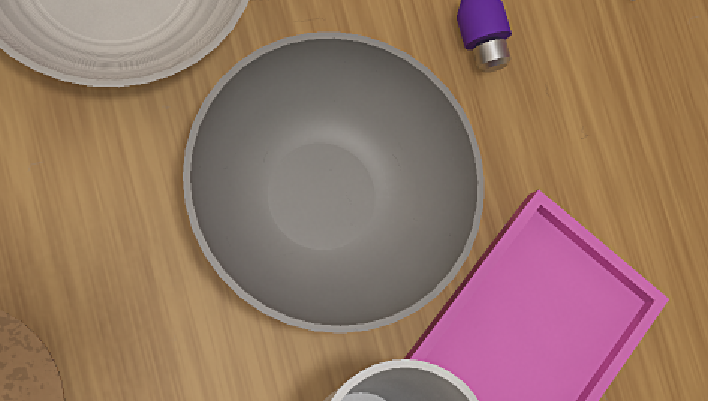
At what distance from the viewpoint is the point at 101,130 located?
43.9 centimetres

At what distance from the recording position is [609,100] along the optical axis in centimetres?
49.4

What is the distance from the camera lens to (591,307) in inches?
18.44

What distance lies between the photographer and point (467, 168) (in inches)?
17.06

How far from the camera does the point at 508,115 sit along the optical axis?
0.481 meters

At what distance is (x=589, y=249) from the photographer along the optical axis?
46.7 cm

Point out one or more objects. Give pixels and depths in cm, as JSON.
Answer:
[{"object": "tray", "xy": [541, 329], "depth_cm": 46.1}, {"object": "plug", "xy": [485, 30], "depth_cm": 46.2}, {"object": "bowl", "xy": [333, 181], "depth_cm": 45.3}]

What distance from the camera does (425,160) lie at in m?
0.451
